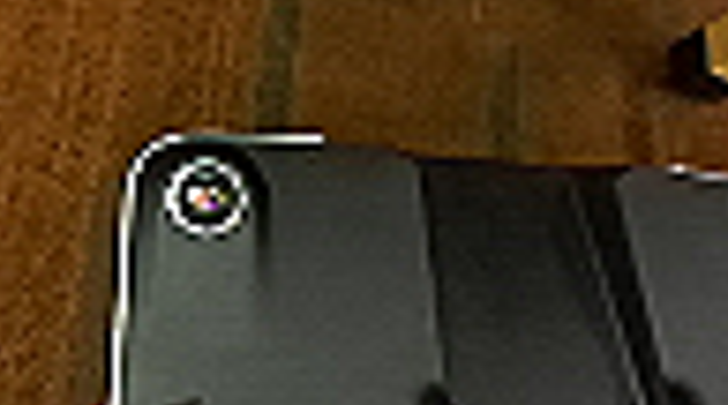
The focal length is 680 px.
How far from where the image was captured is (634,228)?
0.60 metres

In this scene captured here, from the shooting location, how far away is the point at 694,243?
0.62 metres

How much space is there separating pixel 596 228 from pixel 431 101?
345mm

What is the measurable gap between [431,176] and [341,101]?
291 millimetres

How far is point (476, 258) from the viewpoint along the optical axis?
22.94 inches

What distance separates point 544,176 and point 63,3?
0.56 meters

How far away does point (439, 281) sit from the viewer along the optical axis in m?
0.56

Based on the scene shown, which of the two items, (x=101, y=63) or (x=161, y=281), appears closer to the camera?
(x=161, y=281)

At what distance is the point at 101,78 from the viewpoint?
75.3cm

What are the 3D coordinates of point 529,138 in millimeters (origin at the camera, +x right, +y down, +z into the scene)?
(226, -90, 959)

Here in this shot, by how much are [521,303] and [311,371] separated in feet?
0.65

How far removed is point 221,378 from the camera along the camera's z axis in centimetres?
45.3

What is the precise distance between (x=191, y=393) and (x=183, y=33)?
493mm

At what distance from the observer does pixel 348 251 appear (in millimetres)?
507

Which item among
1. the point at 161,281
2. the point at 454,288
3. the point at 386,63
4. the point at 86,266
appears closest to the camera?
the point at 161,281

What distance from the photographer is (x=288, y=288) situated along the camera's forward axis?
1.586 ft

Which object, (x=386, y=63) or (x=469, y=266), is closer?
(x=469, y=266)

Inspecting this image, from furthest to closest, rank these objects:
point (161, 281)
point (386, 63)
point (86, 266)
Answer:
1. point (386, 63)
2. point (86, 266)
3. point (161, 281)

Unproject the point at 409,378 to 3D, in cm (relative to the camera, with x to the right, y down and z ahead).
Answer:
(3.0, 12.3, 49.5)

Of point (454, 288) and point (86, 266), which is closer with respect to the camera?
point (454, 288)

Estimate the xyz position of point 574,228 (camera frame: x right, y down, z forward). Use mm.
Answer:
(186, 22, 631)

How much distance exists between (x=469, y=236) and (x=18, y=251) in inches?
18.24

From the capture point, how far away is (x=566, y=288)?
59.6 centimetres
